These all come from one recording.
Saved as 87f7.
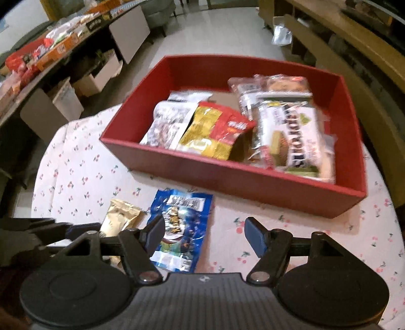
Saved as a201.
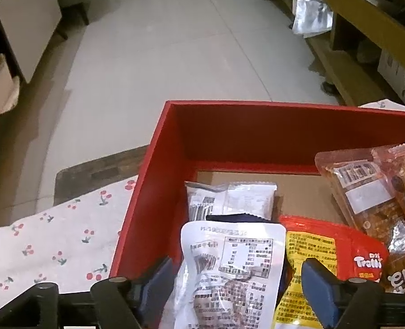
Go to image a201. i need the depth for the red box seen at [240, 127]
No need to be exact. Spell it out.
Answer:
Two hundred sixty-four millimetres.
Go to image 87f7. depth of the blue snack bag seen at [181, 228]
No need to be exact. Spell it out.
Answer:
One hundred eighty-nine millimetres.
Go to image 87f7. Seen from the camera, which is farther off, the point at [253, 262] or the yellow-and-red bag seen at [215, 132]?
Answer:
The yellow-and-red bag seen at [215, 132].
